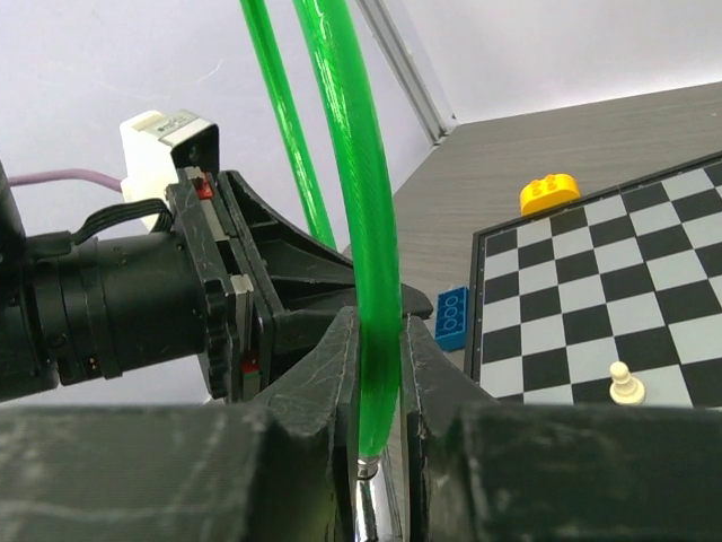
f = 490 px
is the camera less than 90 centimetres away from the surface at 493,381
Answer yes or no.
yes
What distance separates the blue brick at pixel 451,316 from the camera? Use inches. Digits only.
18.3
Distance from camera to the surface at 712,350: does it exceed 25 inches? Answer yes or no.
no
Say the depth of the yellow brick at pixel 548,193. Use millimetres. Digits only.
501
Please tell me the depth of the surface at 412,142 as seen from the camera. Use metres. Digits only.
0.910
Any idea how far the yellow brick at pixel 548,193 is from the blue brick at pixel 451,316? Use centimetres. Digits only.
17.1
